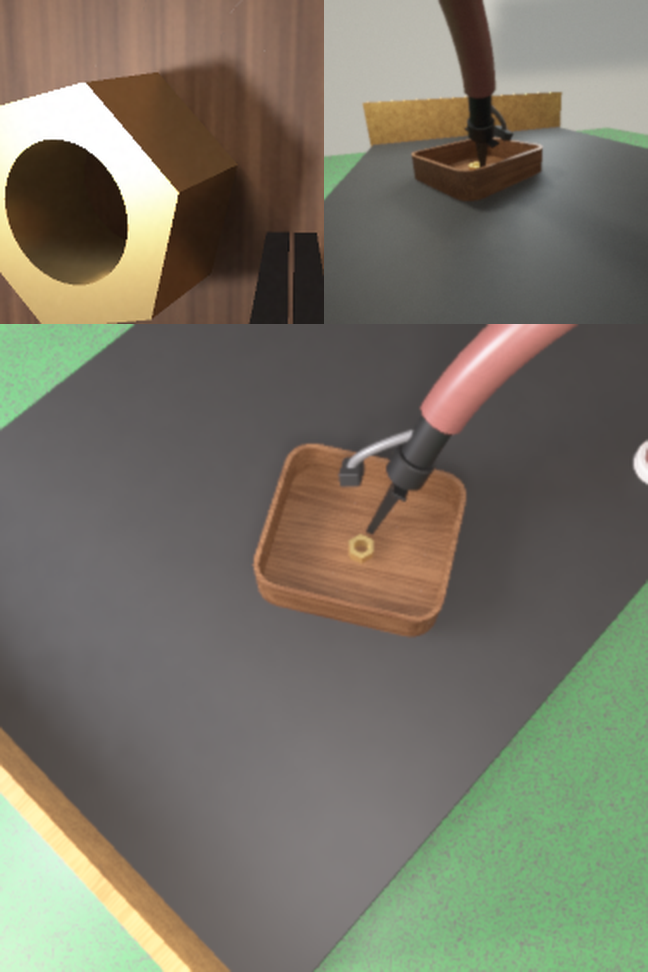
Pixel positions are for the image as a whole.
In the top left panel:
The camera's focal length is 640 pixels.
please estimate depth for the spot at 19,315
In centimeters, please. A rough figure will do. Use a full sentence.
Relative to the camera, the spot at 19,315 sits at a depth of 15 centimetres.
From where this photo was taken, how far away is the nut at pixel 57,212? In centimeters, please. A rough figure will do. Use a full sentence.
In this image, the depth of the nut at pixel 57,212 is roughly 13 centimetres.
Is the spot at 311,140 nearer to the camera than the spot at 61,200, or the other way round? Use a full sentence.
Comparing how far the spot at 61,200 and the spot at 311,140 are from the camera, the nearer is the spot at 311,140.
